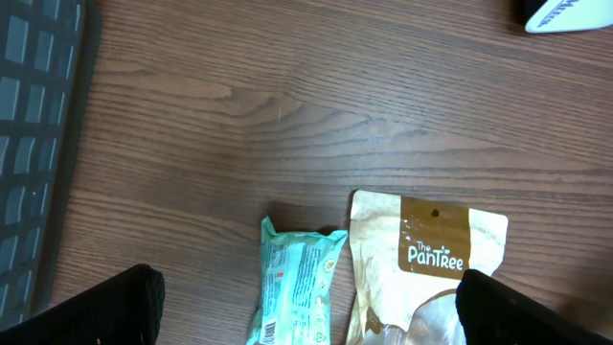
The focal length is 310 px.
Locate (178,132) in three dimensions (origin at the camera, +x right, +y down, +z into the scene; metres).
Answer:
(-0.120, -0.038, 0.288)

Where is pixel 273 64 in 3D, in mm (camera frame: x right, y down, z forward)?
(-32, -100, 286)

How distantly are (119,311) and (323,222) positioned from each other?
228mm

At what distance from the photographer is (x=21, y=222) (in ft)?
0.731

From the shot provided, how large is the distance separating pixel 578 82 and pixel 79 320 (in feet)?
1.313

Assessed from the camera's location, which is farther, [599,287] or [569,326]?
[599,287]

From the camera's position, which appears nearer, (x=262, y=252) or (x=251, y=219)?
(x=262, y=252)

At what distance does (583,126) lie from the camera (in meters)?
0.296

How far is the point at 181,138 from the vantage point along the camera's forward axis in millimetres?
289

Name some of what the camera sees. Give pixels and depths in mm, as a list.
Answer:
- PanTree pouch [431,259]: 272 mm
- teal packet [292,282]: 274 mm

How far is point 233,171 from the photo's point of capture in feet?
0.958

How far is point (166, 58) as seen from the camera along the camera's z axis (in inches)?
11.17

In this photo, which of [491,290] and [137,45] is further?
[137,45]

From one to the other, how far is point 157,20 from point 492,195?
0.355 meters

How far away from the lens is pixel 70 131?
0.882 feet

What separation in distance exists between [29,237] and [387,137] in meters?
0.304

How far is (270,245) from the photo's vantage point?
0.266 metres

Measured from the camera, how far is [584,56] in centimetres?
29.2
